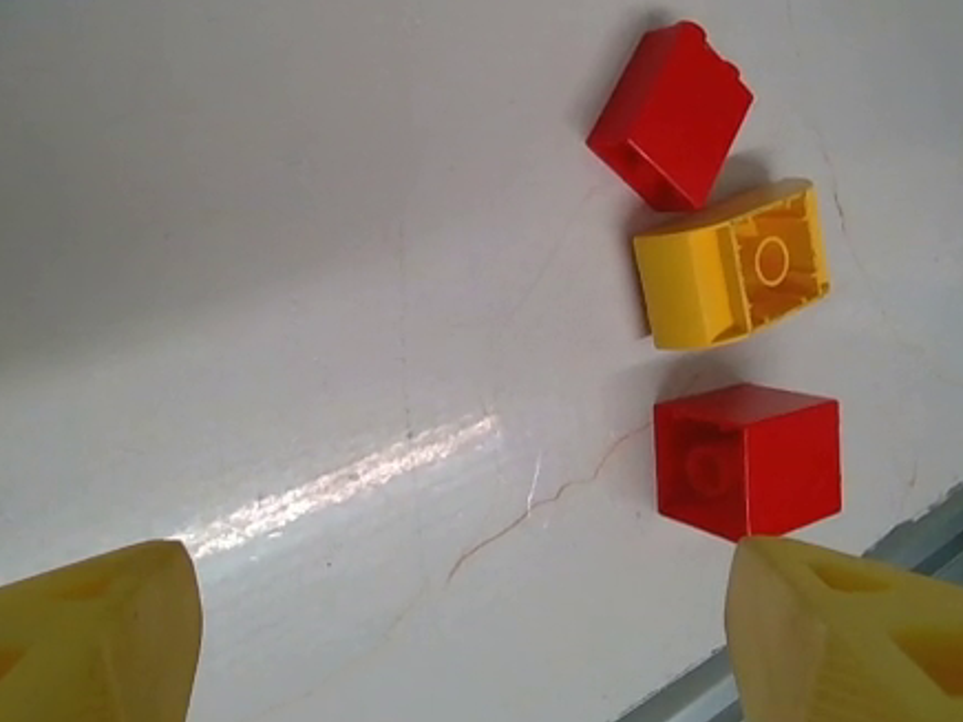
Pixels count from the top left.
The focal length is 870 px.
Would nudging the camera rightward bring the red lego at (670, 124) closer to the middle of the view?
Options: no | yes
yes
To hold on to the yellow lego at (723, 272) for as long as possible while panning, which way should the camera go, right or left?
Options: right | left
right
